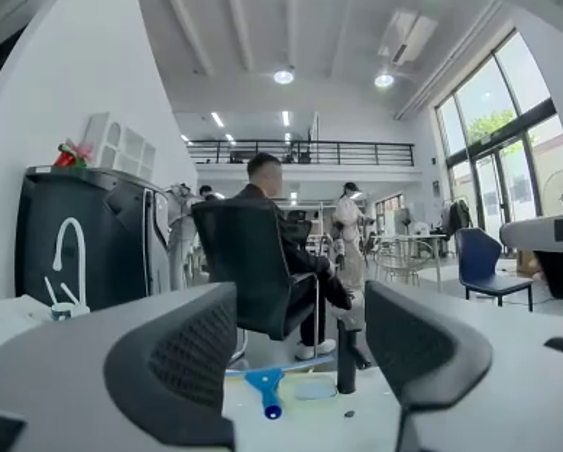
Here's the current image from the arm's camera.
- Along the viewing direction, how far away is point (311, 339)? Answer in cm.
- 137.7 centimeters
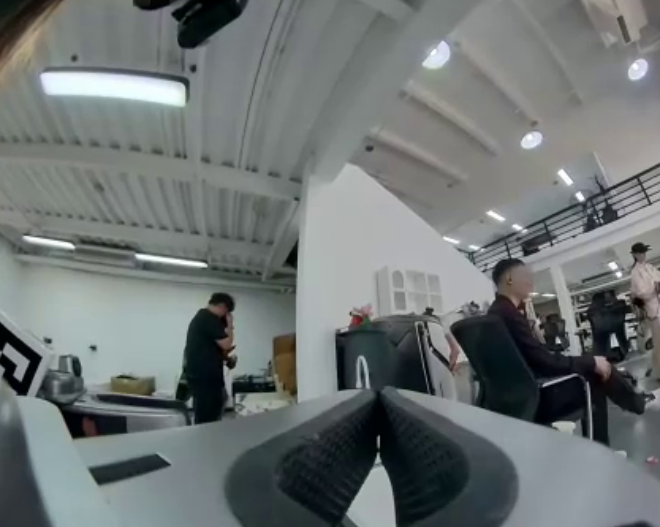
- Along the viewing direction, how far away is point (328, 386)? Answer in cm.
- 163.8 centimeters
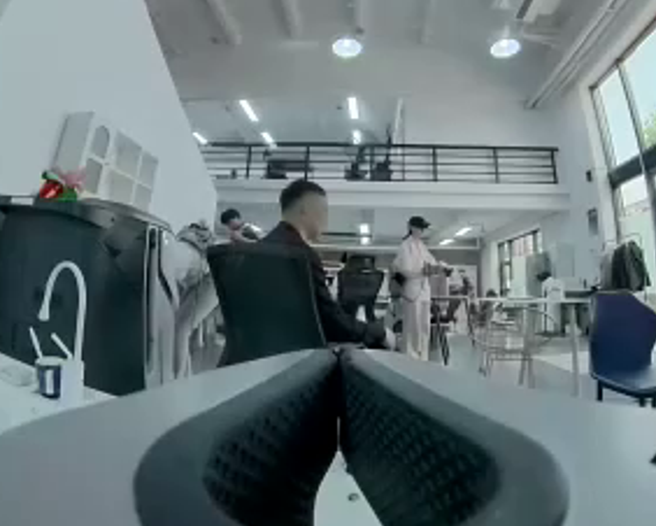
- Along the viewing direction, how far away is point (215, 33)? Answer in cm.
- 632.8 centimeters
